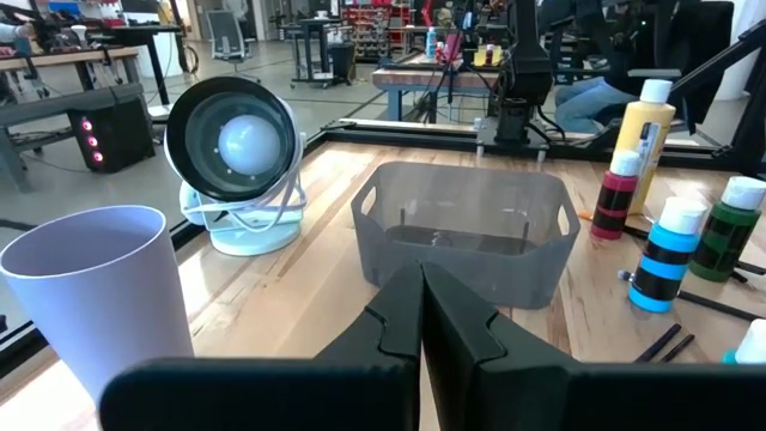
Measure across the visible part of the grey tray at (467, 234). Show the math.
Real size ≈ 18.5 cm
Edge pixels: (354, 221), (572, 245)
Size in pixels = √((572 - 354)² + (245 - 221)²) = 219 px
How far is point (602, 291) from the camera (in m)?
0.366
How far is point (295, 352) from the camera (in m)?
0.306
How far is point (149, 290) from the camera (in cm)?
21.1
